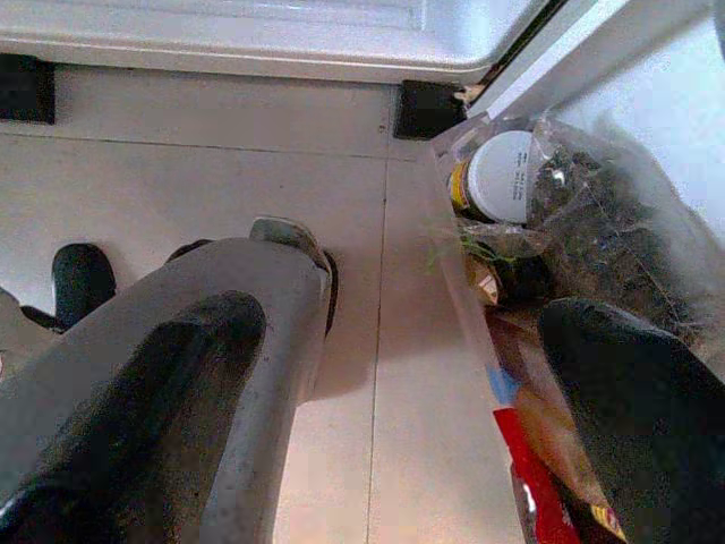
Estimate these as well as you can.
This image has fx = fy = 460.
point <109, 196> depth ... 22.3 inches
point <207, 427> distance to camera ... 3.1 inches
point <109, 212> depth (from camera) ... 22.4 inches
